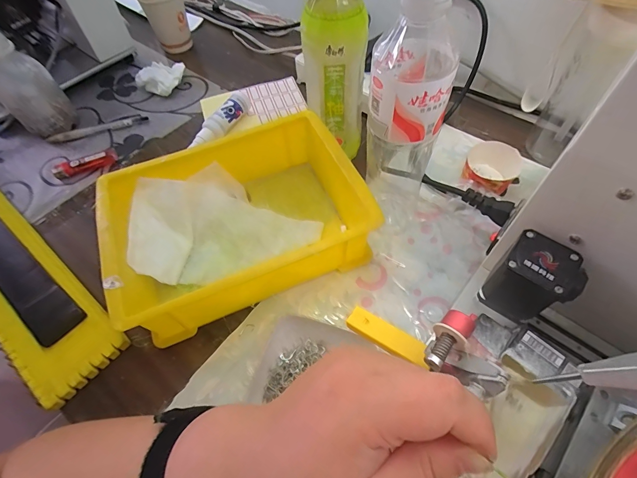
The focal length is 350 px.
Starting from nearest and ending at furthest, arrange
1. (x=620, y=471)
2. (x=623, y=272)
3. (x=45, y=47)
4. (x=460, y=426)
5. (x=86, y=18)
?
(x=460, y=426) → (x=620, y=471) → (x=623, y=272) → (x=86, y=18) → (x=45, y=47)

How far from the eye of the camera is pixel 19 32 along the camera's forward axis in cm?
52.8

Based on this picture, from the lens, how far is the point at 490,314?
28.9 cm

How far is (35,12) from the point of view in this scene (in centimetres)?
54.9

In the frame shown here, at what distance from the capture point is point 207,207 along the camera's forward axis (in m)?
0.376

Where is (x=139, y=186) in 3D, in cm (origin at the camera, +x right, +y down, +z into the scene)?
(-18.7, -5.5, 36.0)

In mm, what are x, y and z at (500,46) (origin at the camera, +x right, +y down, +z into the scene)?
(224, -238, 426)

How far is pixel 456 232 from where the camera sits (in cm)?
37.7

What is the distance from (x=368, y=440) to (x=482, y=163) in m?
0.368

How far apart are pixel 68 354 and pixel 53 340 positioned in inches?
0.98

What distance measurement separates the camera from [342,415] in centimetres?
13.4

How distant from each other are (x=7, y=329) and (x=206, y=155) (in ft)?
0.833

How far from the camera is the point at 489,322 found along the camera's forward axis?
203 mm

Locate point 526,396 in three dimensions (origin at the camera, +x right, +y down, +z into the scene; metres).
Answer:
(0.160, 0.121, 0.265)

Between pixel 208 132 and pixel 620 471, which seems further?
pixel 208 132

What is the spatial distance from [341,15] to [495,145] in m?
0.225

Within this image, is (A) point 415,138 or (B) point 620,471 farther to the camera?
(A) point 415,138

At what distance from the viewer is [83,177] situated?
0.455m

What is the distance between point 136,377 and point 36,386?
0.081 metres

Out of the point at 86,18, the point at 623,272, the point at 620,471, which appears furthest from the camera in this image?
the point at 86,18

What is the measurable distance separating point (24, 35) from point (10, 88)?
14.8 cm

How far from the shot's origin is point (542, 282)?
0.759 ft
